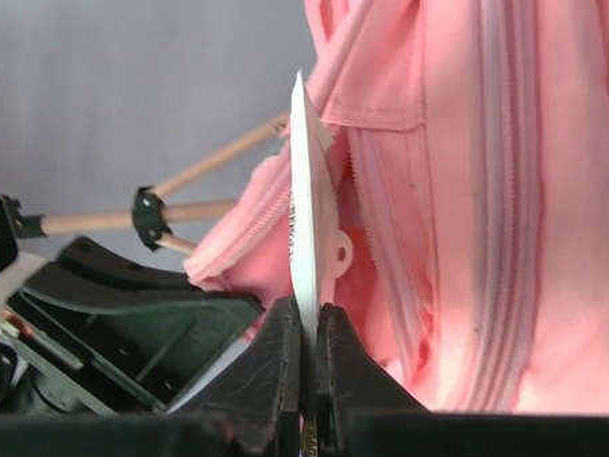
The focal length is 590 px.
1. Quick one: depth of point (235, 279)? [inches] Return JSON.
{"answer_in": 11.2}
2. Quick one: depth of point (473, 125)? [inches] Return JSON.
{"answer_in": 6.0}
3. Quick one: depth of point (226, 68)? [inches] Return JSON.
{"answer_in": 27.6}
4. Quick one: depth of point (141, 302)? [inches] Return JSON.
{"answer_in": 11.6}
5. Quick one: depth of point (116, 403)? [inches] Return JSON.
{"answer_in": 11.8}
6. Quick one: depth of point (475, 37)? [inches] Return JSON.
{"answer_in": 6.1}
